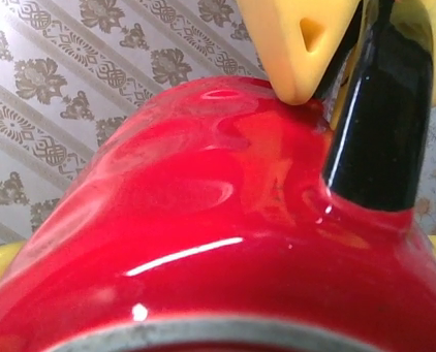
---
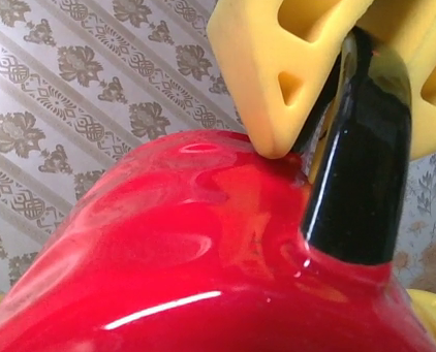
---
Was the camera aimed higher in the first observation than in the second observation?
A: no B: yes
A
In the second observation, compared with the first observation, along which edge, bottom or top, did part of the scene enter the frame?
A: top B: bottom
A
